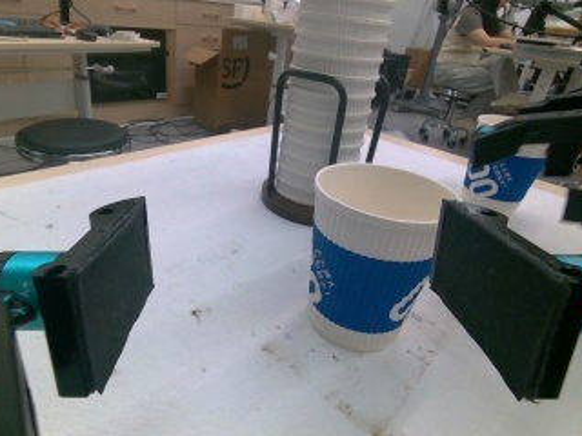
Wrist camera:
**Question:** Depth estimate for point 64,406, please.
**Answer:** approximately 0.173 m

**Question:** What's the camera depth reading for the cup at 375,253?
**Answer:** approximately 0.195 m

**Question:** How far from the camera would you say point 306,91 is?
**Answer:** approximately 0.332 m

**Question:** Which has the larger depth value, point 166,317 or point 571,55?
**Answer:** point 571,55

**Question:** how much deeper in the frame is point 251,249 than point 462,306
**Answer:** approximately 0.214 m

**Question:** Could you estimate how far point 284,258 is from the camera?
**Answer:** approximately 0.309 m

